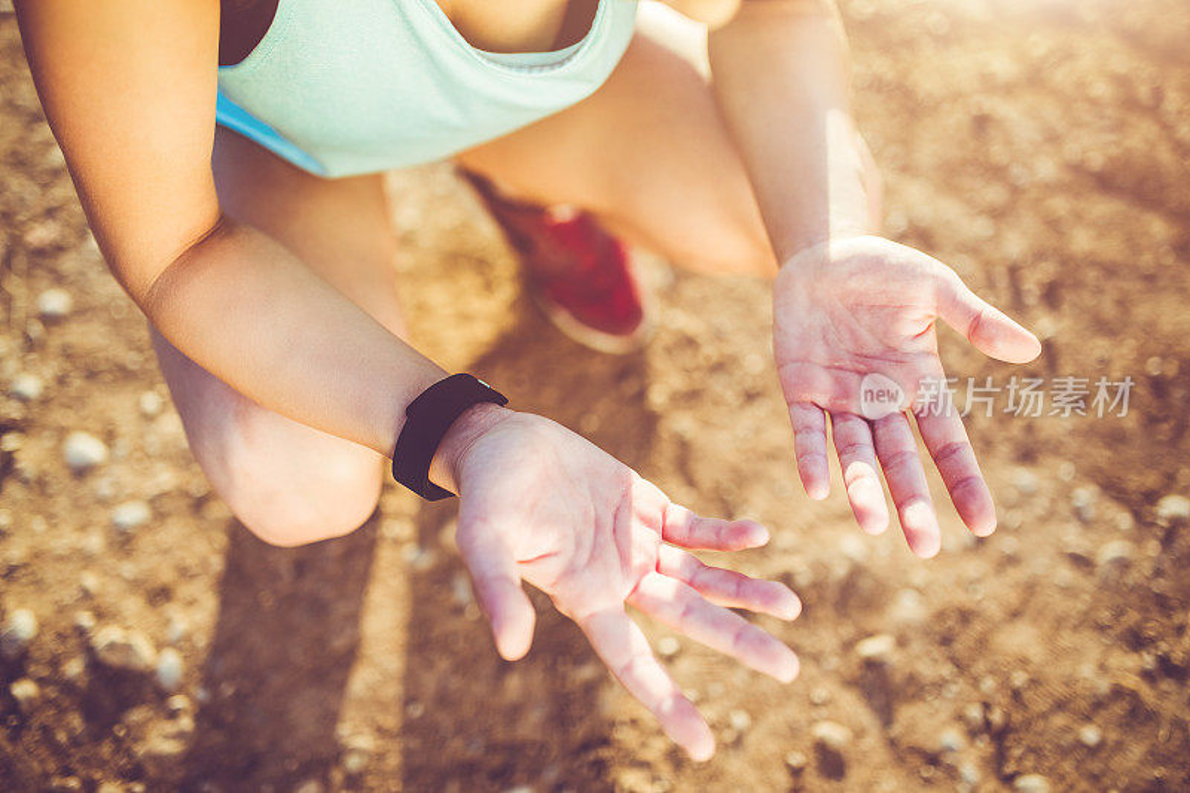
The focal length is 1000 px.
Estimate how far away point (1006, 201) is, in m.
0.827
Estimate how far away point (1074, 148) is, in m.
0.850
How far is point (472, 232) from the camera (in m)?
0.824
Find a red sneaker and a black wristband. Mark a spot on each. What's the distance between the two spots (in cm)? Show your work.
Red sneaker: at (574, 273), depth ≈ 75.0 cm
Black wristband: at (435, 429), depth ≈ 44.3 cm
Gap across the image ≈ 12.1 cm
Depth gap = 75.0 - 44.3 = 30.7 cm
Distance = sqrt(gap across the image^2 + depth gap^2) = sqrt(12.1^2 + 30.7^2) = 33.0 cm
